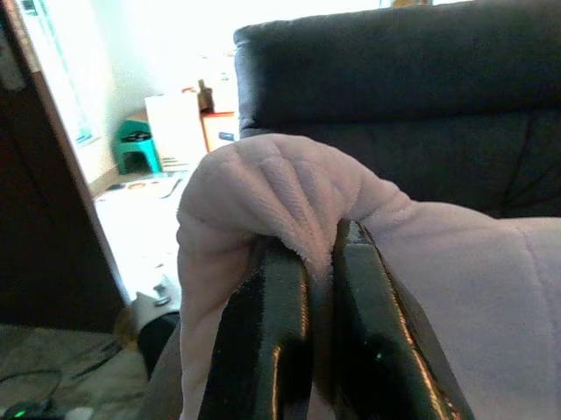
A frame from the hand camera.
Question: Which one is closer up, the point at (251, 80) or the point at (216, 166)?
Answer: point at (216, 166)

Question: Determine whether the point at (358, 310) or the point at (482, 355) is closer to the camera.
Answer: point at (358, 310)

Question: Please tell me the depth of the point at (437, 288) as seen from the camera. [mm]
Answer: 104

Question: Need depth of the point at (514, 300) from the camera. [mm]
Answer: 101

Question: Is the point at (450, 220) out past 200 millimetres from the camera? True or false?
Answer: False.

